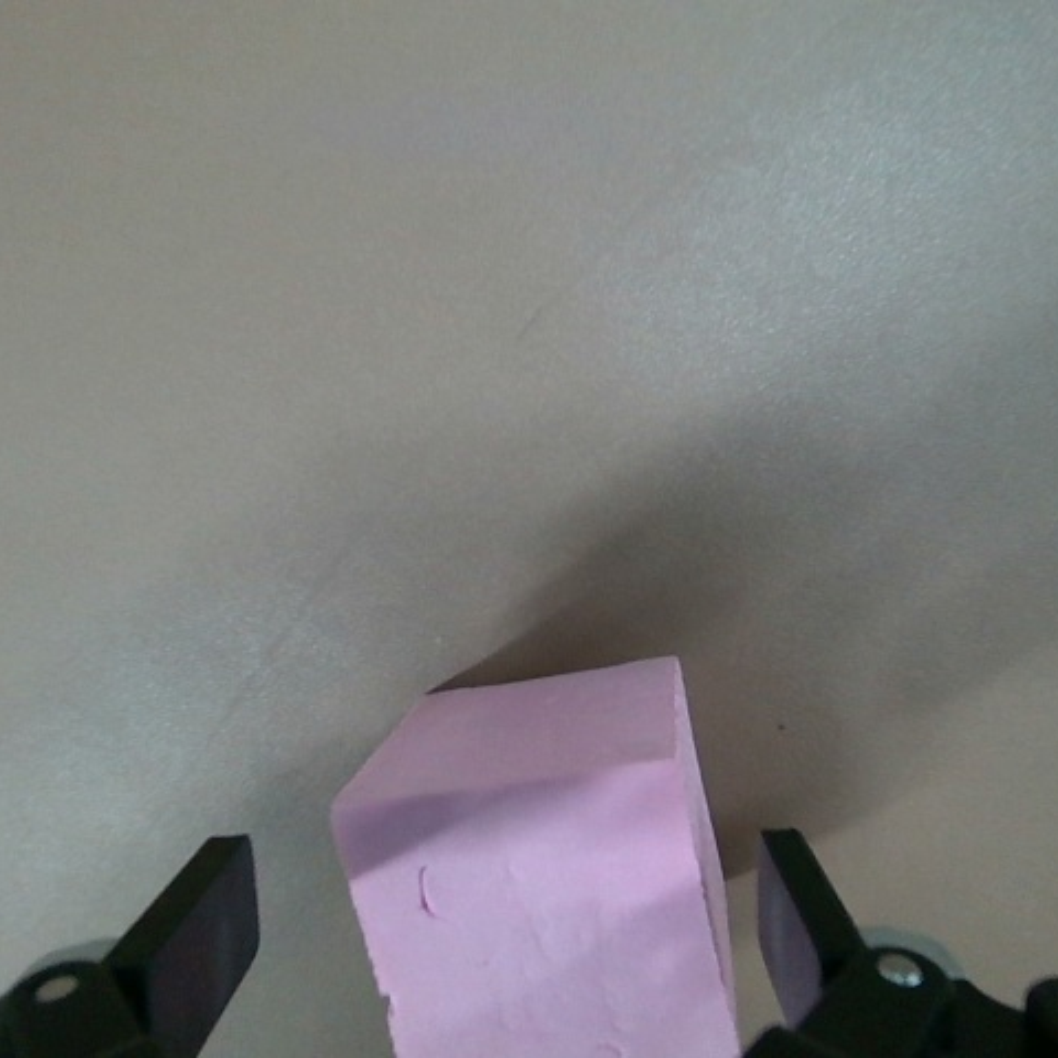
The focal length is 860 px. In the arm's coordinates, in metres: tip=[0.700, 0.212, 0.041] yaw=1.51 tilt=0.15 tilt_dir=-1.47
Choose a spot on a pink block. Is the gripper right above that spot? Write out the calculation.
Pink block: at (527, 847)
Going straight down, the gripper lands at: (509, 842)
Gap right in the image ≈ 0.007 m
Gap up in the image ≈ 0.010 m
Image right, in the arm's axes = (cos(yaw), sin(yaw)) = (cos(1.51), sin(1.51)) = (0.061, 0.998)
Image up, in the arm's axes = (-sin(yaw), cos(yaw)) = (-0.998, 0.061)
Move = gap right × image right + gap up × image up = 0.007 × (0.061, 0.998) + 0.010 × (-0.998, 0.061) = (-0.010, 0.008) m
Goal = tip + move = (0.700, 0.212) + (-0.010, 0.008) = (0.690, 0.220) m
Distance to move = √((-0.010)² + 0.008²) = 0.013 m
Lined up (within 0.02 m)? 0.013 < 0.02, so yes
